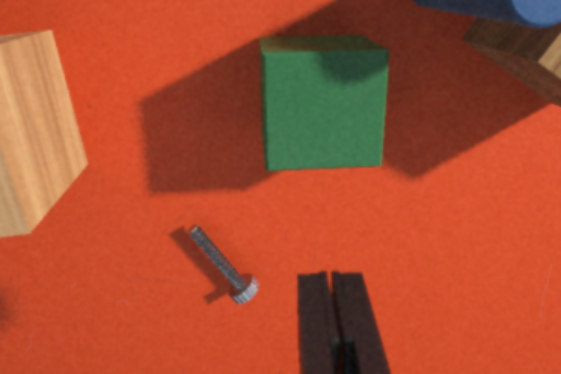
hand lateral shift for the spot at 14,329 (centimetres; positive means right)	-14.1
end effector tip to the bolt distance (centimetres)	11.8
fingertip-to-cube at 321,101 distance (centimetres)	7.1
